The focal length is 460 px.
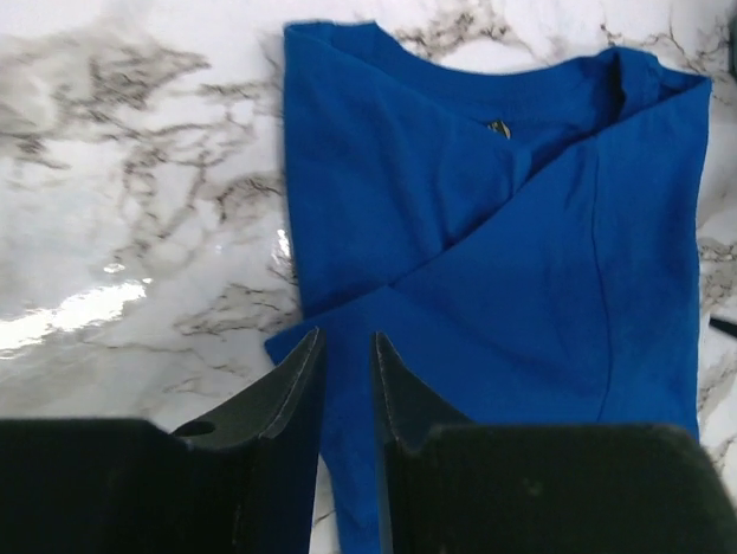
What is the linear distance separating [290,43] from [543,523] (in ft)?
0.605

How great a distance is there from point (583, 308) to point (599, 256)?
0.091ft

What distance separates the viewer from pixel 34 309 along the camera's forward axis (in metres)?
0.155

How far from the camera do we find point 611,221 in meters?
0.238

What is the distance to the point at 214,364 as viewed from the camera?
179 millimetres

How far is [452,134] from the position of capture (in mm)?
202

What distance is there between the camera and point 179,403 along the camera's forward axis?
0.175m

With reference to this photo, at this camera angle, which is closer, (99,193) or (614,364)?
(99,193)

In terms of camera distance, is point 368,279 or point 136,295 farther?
point 368,279

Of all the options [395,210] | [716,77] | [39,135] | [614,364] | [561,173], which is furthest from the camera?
[716,77]

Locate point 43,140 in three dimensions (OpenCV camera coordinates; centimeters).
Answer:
(-10.9, -4.6, 15.4)

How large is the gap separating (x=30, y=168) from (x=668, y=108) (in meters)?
0.287

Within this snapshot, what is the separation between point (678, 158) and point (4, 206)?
11.88 inches

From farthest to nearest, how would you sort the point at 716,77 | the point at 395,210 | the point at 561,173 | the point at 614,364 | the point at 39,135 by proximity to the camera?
the point at 716,77 > the point at 614,364 > the point at 561,173 > the point at 395,210 > the point at 39,135

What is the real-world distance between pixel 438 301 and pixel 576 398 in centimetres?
9.9

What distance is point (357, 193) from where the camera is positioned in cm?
19.0

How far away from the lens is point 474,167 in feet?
0.681

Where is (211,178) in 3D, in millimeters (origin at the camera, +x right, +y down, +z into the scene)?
(-60, -37, 175)

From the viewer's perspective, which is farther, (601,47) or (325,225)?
(601,47)

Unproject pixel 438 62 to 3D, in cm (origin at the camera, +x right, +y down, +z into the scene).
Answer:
(3.1, -9.7, 20.9)

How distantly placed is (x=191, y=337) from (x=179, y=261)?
0.097 feet

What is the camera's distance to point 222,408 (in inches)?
3.36

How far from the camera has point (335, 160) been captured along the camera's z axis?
0.185 meters
